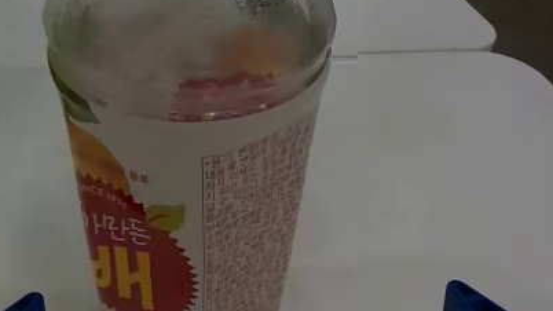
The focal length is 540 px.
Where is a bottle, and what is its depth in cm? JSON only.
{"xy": [189, 33], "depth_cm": 10.1}
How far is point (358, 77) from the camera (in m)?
0.377
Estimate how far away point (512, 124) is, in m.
0.348
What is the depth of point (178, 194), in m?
0.123
